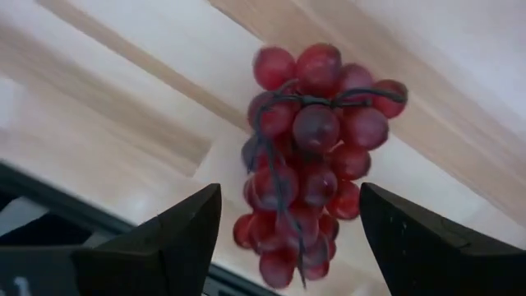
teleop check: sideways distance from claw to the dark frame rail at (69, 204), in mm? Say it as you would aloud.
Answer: Left: one hundred forty-four millimetres.
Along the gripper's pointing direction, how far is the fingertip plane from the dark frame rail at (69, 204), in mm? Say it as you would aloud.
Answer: Fifty-nine millimetres.
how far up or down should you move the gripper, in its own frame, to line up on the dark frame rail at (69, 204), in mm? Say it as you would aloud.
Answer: Down: forty-three millimetres.
